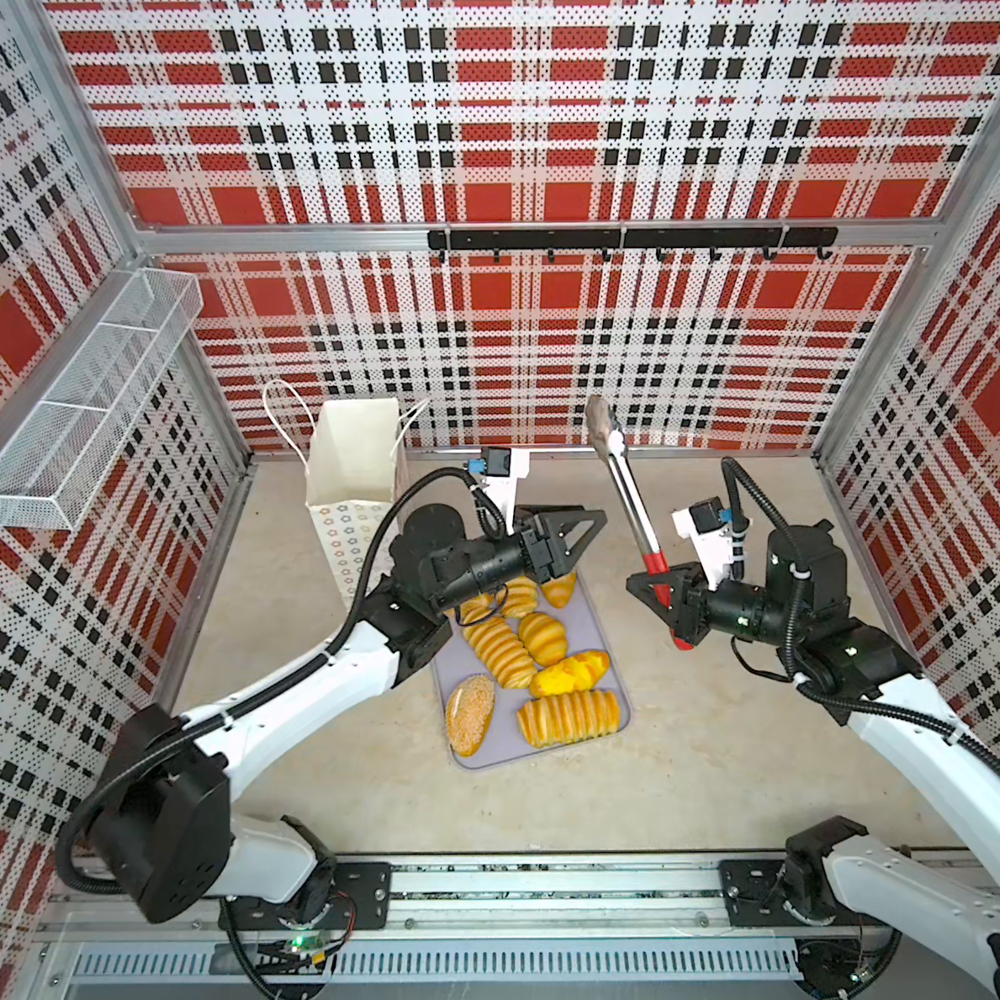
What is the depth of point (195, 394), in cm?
110.7
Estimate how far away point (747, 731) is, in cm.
88.7
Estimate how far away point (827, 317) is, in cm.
104.4
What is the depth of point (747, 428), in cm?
124.4
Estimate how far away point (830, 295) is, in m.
1.009
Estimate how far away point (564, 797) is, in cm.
83.2
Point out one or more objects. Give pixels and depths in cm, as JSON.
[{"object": "aluminium base rail", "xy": [722, 923], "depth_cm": 74.7}]
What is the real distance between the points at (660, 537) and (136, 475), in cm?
78.5
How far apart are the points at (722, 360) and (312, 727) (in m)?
0.950
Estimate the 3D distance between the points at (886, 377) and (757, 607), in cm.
69.7
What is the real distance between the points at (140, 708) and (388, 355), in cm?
70.1
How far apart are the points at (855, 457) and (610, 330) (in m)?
0.543
